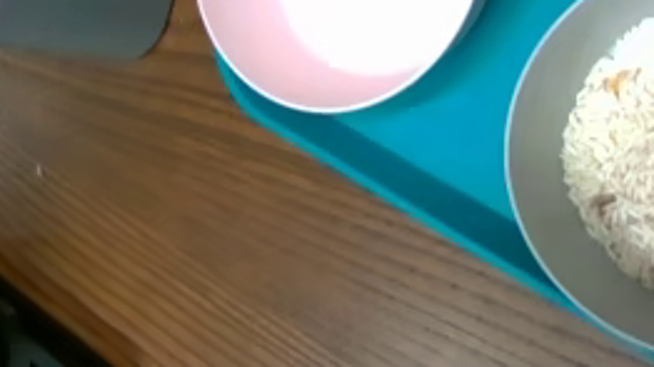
the spot at pixel <268, 38> z distance from camera: 31.9 centimeters
closer to camera (the spot at pixel <308, 195> vs the spot at pixel <547, 235>): the spot at pixel <547, 235>
distant one of the spot at pixel <445, 363>, the spot at pixel <33, 163>: the spot at pixel <33, 163>
the spot at pixel <483, 360> observed depth: 33.5 centimeters
the spot at pixel <333, 163> depth value: 33.5 centimeters
range the spot at pixel <333, 163> to the spot at pixel <547, 235>: 9.7 centimeters
